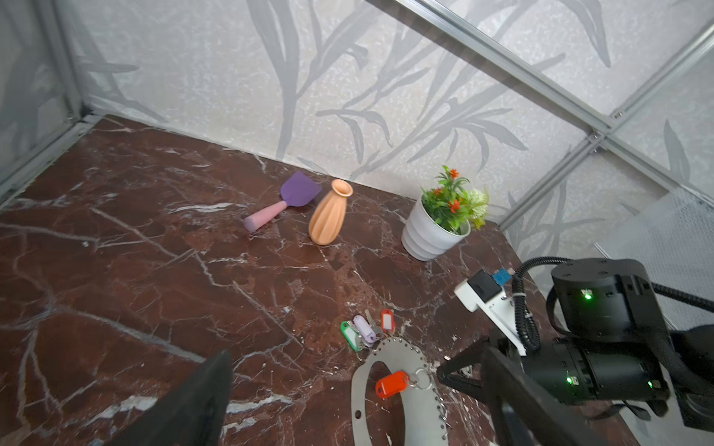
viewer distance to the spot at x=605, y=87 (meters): 0.633
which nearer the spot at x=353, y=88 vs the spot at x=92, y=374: spot at x=92, y=374
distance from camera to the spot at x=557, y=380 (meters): 0.254
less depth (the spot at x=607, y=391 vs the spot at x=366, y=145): spot at x=607, y=391
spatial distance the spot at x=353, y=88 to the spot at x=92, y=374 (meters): 0.593
